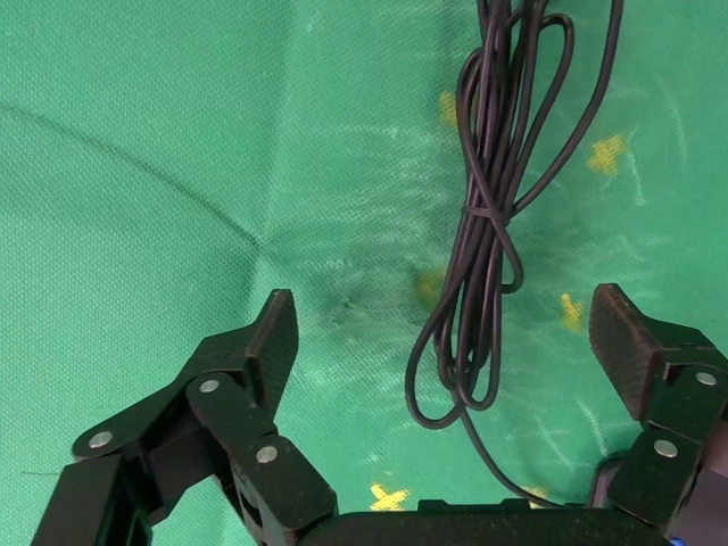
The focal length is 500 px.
What's the as-the-crow-flies distance from the point at [549, 56] to the point at [452, 267]?
Options: 12.4 centimeters | 21.6 centimeters | 7.1 centimeters | 37.6 centimeters

7.1 centimeters

What's the camera's distance to the point at [549, 56]?
Options: 9.2 centimeters | 5.8 centimeters | 14.7 centimeters

14.7 centimeters

Using depth, how far is the point at [105, 303] from the point at [424, 152]?
Options: 11.1 centimeters | 5.6 centimeters

11.1 centimeters

If I'm looking through this camera, how far away is the point at [452, 267]?
Options: 15.1 centimeters | 6.9 centimeters

15.1 centimeters

What depth does the camera see the point at [96, 231] at?
Options: 9.7 centimeters | 15.9 centimeters | 5.9 centimeters | 26.2 centimeters

15.9 centimeters

